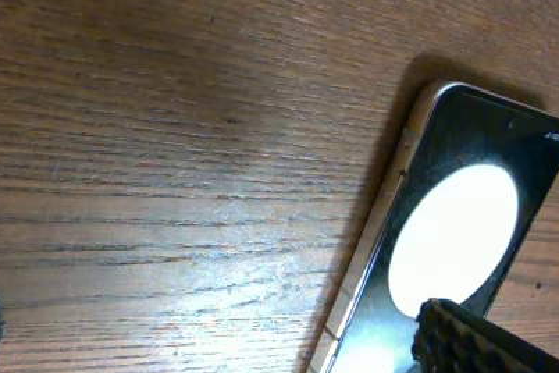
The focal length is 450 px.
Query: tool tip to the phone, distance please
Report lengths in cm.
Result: 9.6 cm
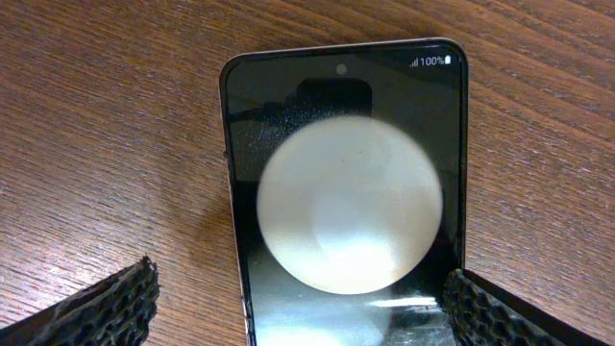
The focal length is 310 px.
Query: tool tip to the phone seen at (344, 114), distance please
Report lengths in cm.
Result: 5.3 cm
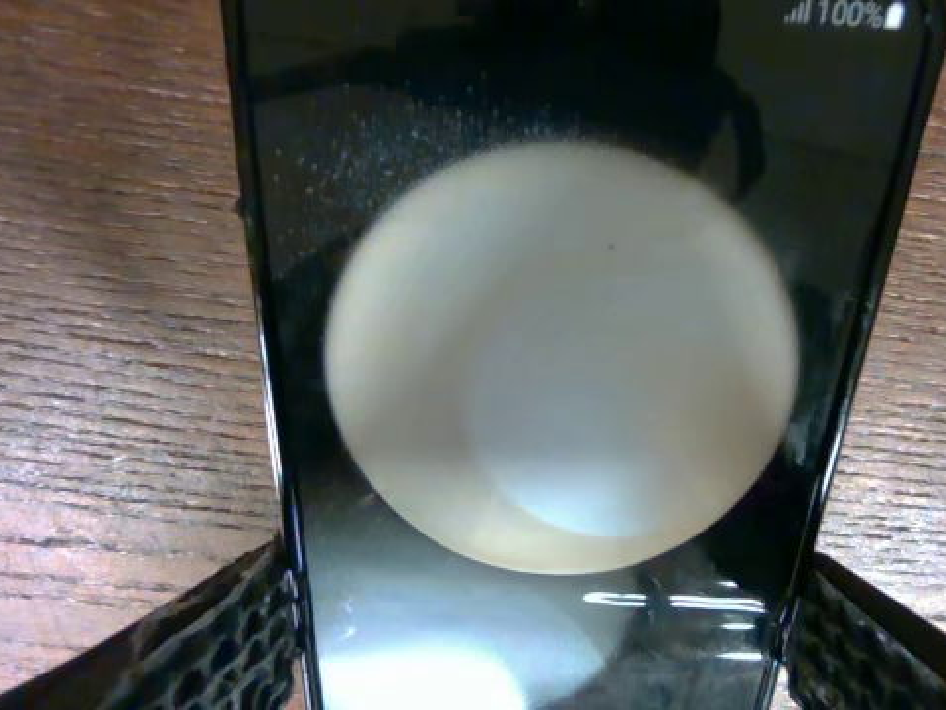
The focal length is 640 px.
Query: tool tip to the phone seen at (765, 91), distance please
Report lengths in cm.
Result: 7.1 cm
